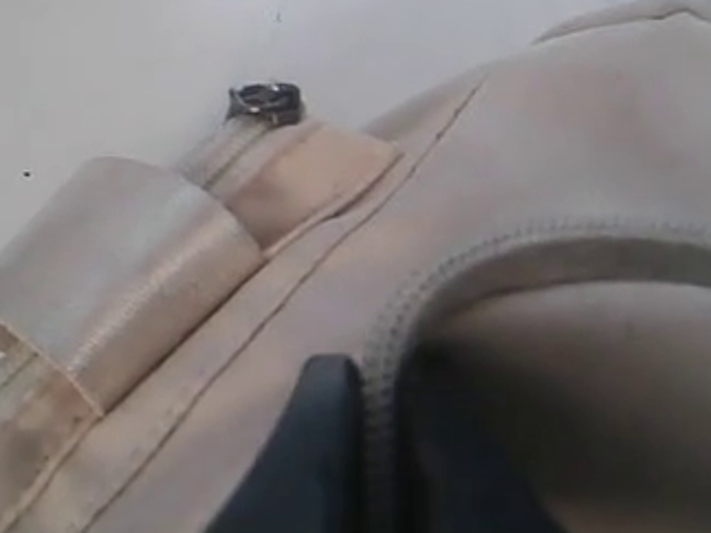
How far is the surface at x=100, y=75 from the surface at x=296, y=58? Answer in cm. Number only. 7.6
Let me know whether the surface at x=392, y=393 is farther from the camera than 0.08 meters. yes
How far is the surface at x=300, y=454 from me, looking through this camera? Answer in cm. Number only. 9.6
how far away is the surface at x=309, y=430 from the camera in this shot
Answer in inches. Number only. 3.9
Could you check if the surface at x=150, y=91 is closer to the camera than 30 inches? yes
